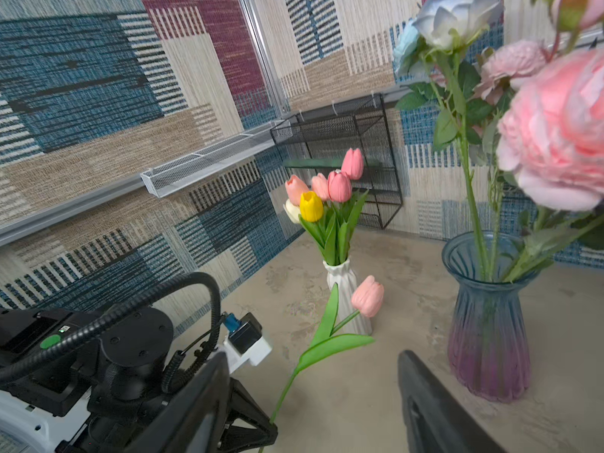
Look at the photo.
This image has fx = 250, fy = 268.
So in this frame, is the pink tulip @ column 367, row 299 off to the right or the left of the gripper?
Answer:
Right
In which horizontal direction in the image should the gripper be moved to increase its clearance from the bloom @ column 591, row 131?
Answer:
Left
The white vase @ column 342, row 269 is the destination. Which way should the bloom @ column 591, row 131 be pushed: left or right?
Answer:
Left
With respect to the yellow tulip @ column 312, row 205, does the bloom @ column 591, row 131 appear down or up in the frame?
Answer:
Up
To get to the bloom @ column 591, row 131 in this view, which way must the yellow tulip @ column 312, row 205 slide, left or right?
Answer:
Right
